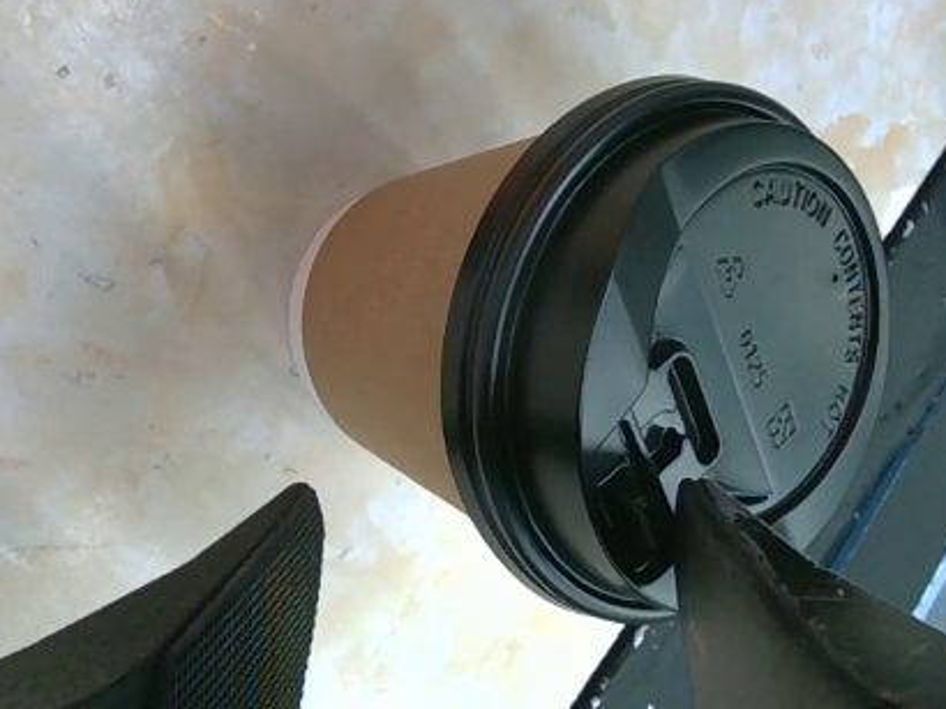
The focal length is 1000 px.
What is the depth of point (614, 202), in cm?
13.7
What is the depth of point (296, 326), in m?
0.223
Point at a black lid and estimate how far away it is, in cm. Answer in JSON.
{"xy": [665, 329], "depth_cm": 14.2}
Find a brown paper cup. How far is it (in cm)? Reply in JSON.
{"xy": [388, 250], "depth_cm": 18.0}
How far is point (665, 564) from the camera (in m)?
0.149
